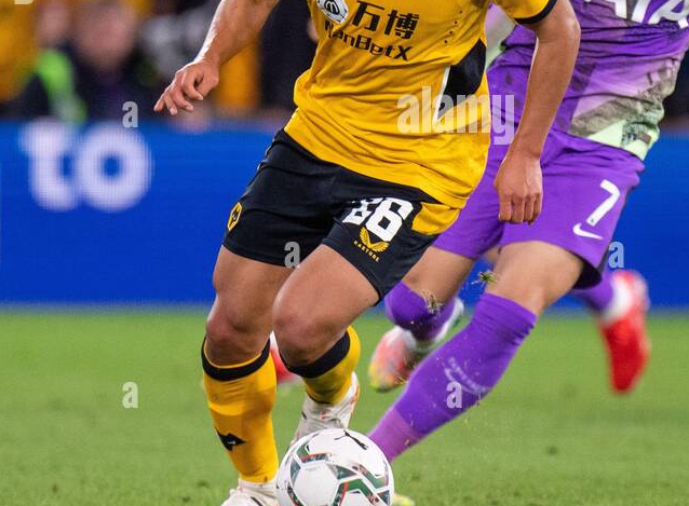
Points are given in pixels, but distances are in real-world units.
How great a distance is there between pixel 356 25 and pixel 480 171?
2.25ft

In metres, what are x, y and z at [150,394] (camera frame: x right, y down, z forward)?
(-0.94, 0.68, 10.33)

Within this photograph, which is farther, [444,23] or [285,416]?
[285,416]

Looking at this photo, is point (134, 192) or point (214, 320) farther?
point (134, 192)

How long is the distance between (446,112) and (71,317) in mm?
6627

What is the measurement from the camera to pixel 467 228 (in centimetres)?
770

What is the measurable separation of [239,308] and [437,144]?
2.79 feet

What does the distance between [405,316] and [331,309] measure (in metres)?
1.48

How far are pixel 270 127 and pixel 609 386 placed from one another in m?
3.55

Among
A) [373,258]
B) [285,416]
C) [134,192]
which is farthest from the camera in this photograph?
[134,192]

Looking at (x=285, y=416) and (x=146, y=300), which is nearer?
(x=285, y=416)

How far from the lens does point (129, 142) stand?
13.2 meters

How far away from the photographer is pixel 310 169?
687 cm

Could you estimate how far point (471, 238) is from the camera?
7702mm

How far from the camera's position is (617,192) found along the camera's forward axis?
24.3 ft

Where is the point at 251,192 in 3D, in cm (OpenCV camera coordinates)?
(-30, -20, 690)

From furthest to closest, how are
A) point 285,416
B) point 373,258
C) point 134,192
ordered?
point 134,192, point 285,416, point 373,258

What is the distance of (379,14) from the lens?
6693mm

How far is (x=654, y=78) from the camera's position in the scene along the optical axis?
7.59m

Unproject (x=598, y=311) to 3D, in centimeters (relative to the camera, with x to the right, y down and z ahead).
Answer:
(117, 27, 973)

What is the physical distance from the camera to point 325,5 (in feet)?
22.2

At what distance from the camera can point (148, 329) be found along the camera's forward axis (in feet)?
42.0

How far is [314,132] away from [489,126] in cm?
62
